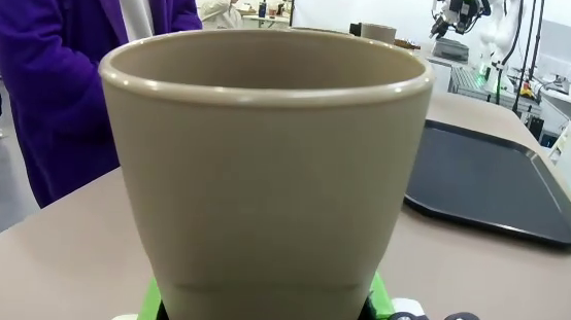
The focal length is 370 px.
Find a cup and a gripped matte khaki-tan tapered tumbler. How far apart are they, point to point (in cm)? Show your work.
Cup: pixel (388, 33), depth ≈ 81.5 cm
Gripped matte khaki-tan tapered tumbler: pixel (268, 142), depth ≈ 5.7 cm
Offset in the image plane ≈ 39.1 cm
Depth offset = 81.5 − 5.7 = 75.8 cm
Straight-line distance = √(offset in the image plane² + depth offset²) = √(39.1² + 75.8²) = 85.3 cm
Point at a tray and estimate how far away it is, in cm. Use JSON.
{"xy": [479, 180], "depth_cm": 45.3}
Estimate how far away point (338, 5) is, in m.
3.28
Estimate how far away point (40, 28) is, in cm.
45.4
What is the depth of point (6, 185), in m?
1.90
